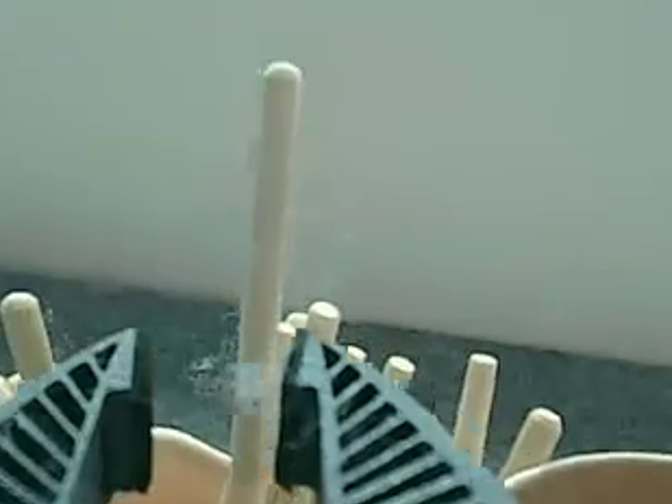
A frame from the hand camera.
point (577, 370) depth value: 0.510 m
point (342, 366)-to-point (457, 122) depth gap: 0.339 m
point (386, 333) depth: 0.521 m
point (349, 33) depth (from camera): 0.438 m
